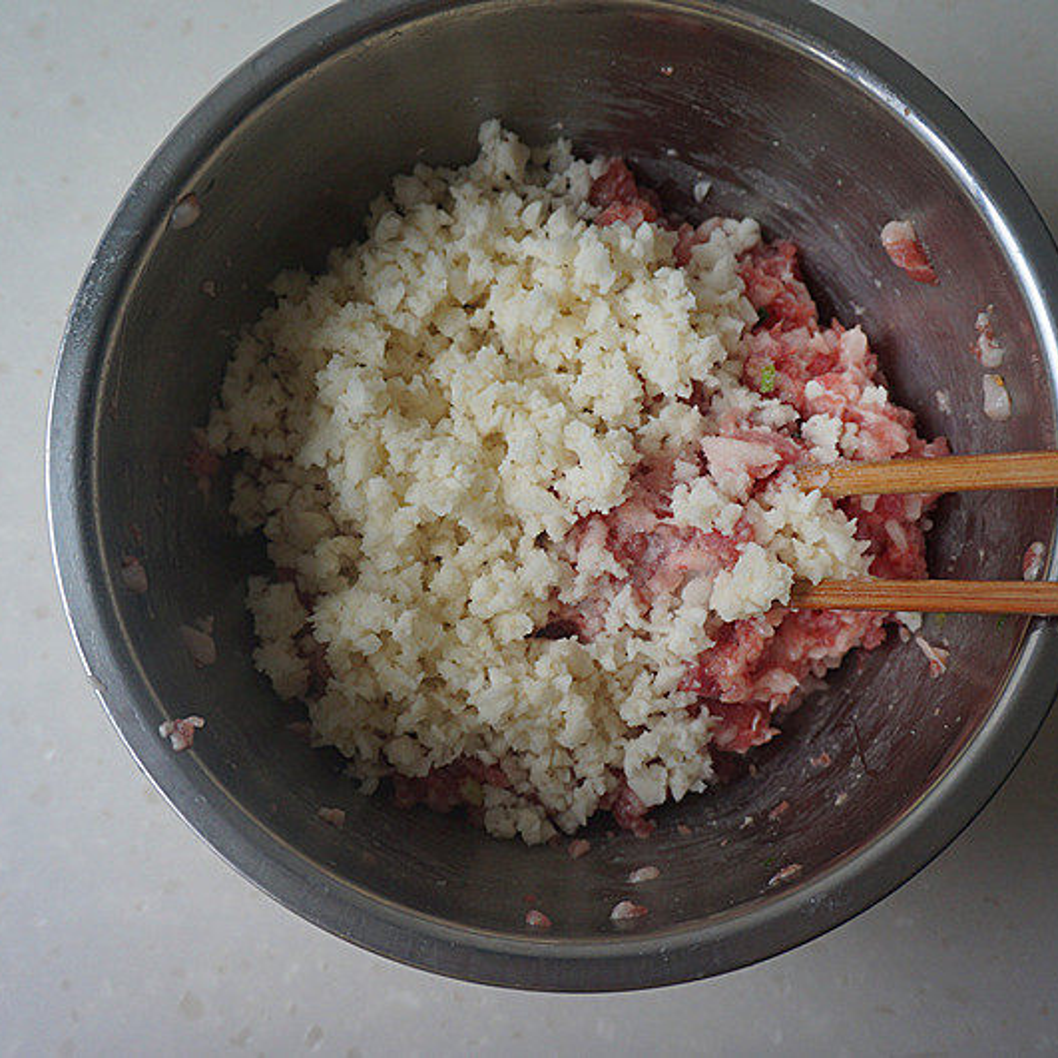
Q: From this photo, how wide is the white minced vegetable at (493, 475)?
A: Approx. 127mm
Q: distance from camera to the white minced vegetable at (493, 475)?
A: Approx. 295mm
